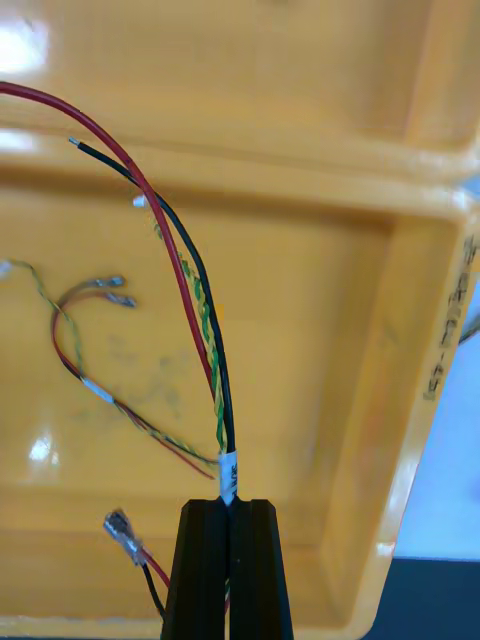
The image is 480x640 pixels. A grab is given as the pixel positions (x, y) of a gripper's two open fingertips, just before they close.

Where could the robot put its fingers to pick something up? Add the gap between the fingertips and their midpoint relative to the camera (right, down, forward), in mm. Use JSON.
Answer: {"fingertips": [[108, 187], [160, 145]], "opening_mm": 29, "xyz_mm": [-42, -65, 167]}

